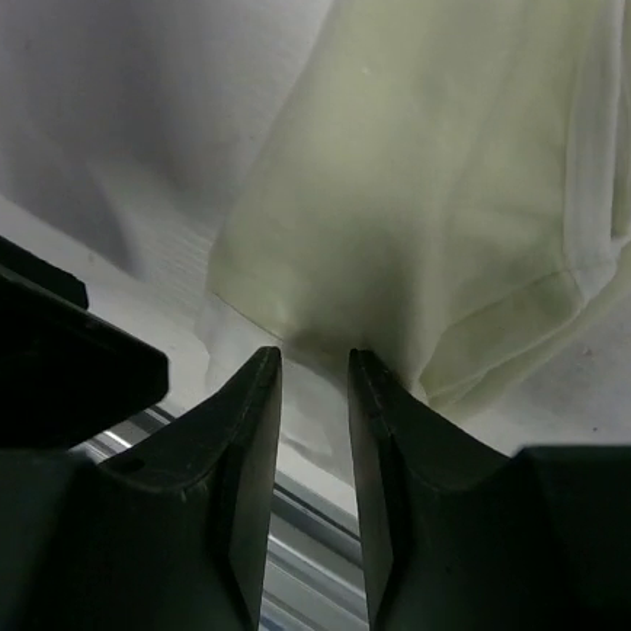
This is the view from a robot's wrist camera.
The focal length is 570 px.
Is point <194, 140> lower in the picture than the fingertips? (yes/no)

no

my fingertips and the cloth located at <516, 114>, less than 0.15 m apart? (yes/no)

yes

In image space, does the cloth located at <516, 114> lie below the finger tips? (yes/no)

no

